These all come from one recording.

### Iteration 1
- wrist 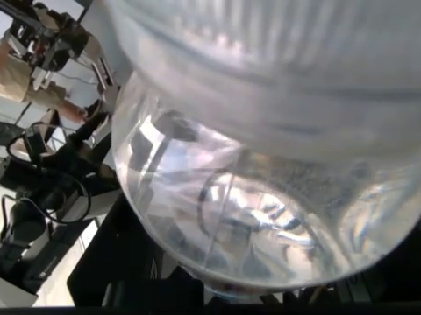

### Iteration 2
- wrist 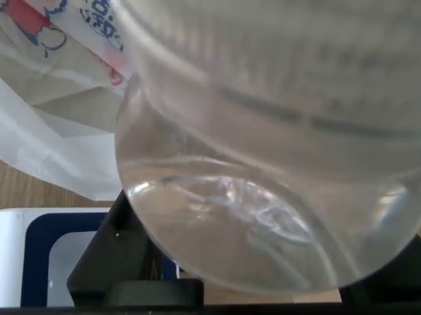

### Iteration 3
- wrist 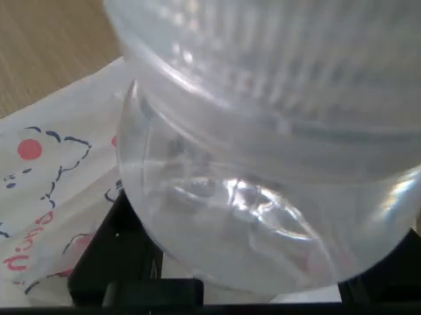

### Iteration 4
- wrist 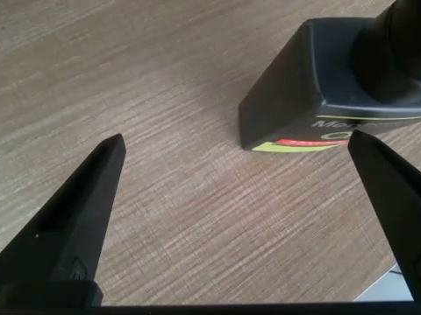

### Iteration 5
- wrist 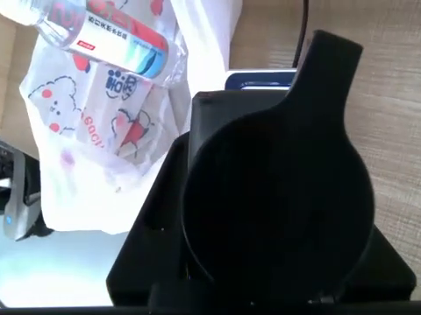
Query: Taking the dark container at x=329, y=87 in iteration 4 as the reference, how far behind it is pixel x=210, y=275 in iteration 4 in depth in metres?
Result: 0.08 m
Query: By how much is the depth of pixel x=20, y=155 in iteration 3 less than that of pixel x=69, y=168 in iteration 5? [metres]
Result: 0.20 m
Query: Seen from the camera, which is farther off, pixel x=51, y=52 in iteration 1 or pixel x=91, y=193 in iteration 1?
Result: Pixel x=51, y=52 in iteration 1
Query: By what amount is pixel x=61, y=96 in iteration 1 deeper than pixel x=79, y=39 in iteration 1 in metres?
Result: 1.47 m
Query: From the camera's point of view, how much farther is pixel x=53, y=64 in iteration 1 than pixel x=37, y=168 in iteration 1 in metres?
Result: 1.19 m
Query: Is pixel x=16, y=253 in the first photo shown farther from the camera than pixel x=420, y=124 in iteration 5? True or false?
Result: True
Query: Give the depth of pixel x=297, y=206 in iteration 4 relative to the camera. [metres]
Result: 0.20 m
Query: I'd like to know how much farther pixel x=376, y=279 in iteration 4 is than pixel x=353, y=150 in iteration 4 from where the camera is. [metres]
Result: 0.08 m
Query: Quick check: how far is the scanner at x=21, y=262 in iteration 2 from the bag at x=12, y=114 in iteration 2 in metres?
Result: 0.08 m
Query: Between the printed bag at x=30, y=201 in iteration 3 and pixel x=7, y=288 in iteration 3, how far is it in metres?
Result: 0.06 m
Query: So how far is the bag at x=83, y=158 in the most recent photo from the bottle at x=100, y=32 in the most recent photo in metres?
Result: 0.17 m
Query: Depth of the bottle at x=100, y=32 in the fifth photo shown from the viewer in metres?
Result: 0.27 m
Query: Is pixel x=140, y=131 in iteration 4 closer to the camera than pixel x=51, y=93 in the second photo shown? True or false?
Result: True
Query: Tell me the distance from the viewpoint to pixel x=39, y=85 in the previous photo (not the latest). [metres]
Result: 0.18 m
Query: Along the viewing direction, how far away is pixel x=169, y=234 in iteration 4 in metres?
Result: 0.18 m
